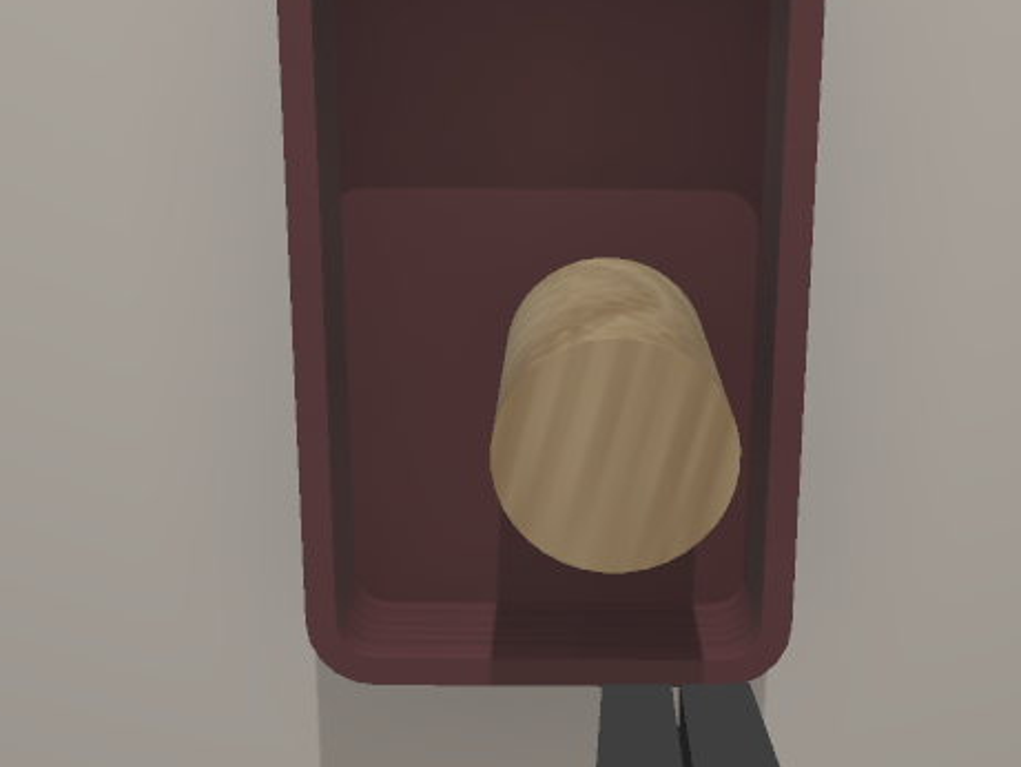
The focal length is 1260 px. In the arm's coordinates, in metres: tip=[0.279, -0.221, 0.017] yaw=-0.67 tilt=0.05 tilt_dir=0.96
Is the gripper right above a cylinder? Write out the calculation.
Cylinder: pixel (612, 420)
Where the gripper would land: (632, 414)
Offset right in the image: about -0.004 m
Offset up in the image: about 0.000 m
Image right, in the arm's axes = (cos(yaw), sin(yaw)) = (cos(-0.67), sin(-0.67)) = (0.784, -0.621)
Image up, in the arm's axes = (-sin(yaw), cos(yaw)) = (0.621, 0.784)
Move = offset right * image right + offset up * image up = -0.004 * (0.784, -0.621) + 0.000 * (0.621, 0.784) = (-0.003, 0.002) m
New position = tip + move = (0.279, -0.221) + (-0.003, 0.002) = (0.276, -0.219) m
Length of the move = sqrt((-0.003)^2 + 0.002^2) = 0.004 m
Lined up (within 0.02 m)? 0.004 < 0.02, so yes
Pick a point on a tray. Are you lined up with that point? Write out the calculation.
Tray: pixel (508, 180)
Where the gripper would land: (632, 414)
Offset right in the image: about -0.022 m
Offset up in the image: about 0.030 m
Image right, in the arm's axes = (cos(yaw), sin(yaw)) = (cos(-0.67), sin(-0.67)) = (0.784, -0.621)
Image up, in the arm's axes = (-sin(yaw), cos(yaw)) = (0.621, 0.784)
Move = offset right * image right + offset up * image up = -0.022 * (0.784, -0.621) + 0.030 * (0.621, 0.784) = (0.001, 0.037) m
New position = tip + move = (0.279, -0.221) + (0.001, 0.037) = (0.280, -0.184) m
Length of the move = sqrt(0.001^2 + 0.037^2) = 0.037 m
Lined up (within 0.02 m)? 0.037 >= 0.02, so no
